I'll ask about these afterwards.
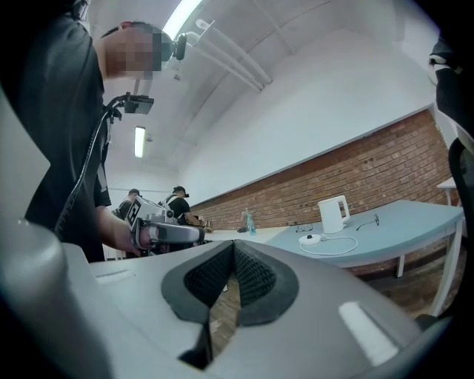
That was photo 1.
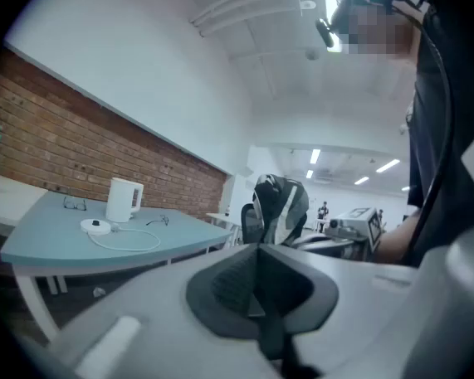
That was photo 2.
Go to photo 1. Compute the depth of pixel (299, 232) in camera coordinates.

83.8 cm

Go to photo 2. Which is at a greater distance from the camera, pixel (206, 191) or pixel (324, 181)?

Pixel (324, 181)

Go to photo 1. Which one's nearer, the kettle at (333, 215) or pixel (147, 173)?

The kettle at (333, 215)

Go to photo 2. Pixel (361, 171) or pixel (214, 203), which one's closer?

Pixel (214, 203)

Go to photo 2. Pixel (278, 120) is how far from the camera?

208.0 cm

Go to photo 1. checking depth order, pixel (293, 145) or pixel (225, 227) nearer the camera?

Pixel (293, 145)

